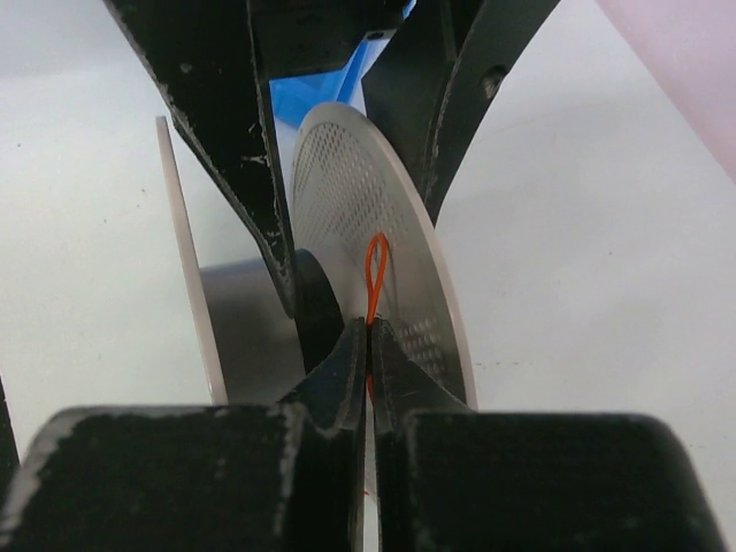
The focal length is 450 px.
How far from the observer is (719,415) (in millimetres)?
377

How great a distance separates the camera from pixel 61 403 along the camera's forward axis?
256mm

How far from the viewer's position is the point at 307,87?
1.044 ft

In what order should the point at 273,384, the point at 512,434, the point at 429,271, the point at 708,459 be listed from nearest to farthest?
the point at 512,434 < the point at 429,271 < the point at 273,384 < the point at 708,459

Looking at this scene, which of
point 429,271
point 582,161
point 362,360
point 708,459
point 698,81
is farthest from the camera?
point 698,81

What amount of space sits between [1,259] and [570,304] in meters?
0.414

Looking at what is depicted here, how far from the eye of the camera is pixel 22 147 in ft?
1.005

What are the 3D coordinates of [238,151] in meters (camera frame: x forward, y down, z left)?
(0.105, -0.030, 0.032)

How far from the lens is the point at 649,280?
0.417 meters

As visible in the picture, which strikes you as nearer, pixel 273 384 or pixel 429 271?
pixel 429 271

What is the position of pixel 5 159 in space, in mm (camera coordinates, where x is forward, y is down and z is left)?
(300, -81, 249)

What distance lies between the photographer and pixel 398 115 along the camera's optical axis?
0.449 feet

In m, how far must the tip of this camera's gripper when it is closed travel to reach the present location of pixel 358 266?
0.036

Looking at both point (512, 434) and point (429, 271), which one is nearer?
point (512, 434)

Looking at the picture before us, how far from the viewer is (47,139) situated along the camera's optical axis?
313 mm

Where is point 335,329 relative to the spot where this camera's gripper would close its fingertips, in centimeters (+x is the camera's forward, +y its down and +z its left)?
(2.7, 0.3, 1.4)

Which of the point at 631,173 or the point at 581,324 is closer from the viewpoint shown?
the point at 581,324

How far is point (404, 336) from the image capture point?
0.507 ft

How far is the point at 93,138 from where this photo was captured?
32.3 cm

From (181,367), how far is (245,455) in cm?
27.4

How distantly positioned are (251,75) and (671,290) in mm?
451

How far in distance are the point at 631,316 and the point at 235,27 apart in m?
0.409

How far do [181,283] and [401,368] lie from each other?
0.793 ft

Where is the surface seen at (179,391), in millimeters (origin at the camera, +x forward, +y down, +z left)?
(274, 69, 118)

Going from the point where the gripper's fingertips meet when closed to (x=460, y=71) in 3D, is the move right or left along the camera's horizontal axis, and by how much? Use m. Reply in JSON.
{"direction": "right", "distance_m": 0.022}

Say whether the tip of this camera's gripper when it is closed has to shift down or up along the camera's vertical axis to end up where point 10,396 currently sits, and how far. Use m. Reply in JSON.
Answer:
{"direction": "down", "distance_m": 0.049}

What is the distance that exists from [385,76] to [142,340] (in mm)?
228
